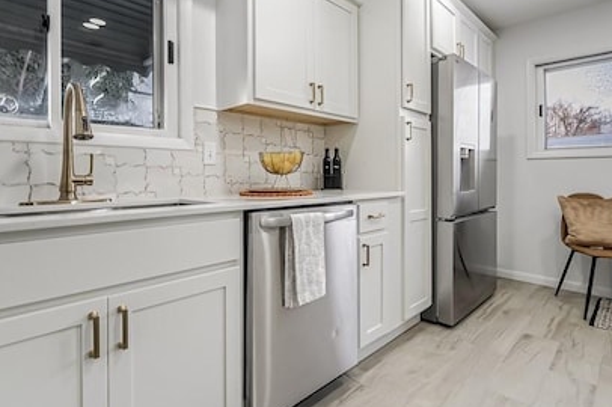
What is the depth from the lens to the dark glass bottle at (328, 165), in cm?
252.7
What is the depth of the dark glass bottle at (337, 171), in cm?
251.6
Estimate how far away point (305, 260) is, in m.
1.507
